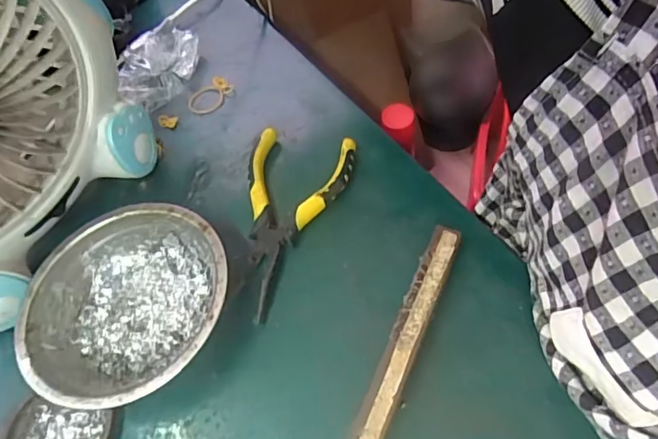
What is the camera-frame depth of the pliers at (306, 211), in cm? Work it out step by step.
Edges: (353, 139), (257, 323)
Actual size across the view ≈ 15.7 cm
Apparent size = √((353 − 257)² + (323 − 139)²) = 208 px
Focal length ≈ 490 px
Depth = focal length × actual size / apparent size = 490 × 15.7 / 208 = 37.0 cm
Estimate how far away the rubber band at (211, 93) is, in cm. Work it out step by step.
Edges: (191, 112), (229, 82)
Actual size across the view ≈ 4.5 cm
Apparent size = √((229 − 191)² + (112 − 82)²) = 48 px
Depth = focal length × actual size / apparent size = 490 × 4.5 / 48 = 45.9 cm
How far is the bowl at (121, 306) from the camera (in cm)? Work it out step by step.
Edges: (20, 308), (223, 308)
Actual size across the view ≈ 13.5 cm
Apparent size = 223 − 20 = 203 px
Depth = focal length × actual size / apparent size = 490 × 13.5 / 203 = 32.6 cm
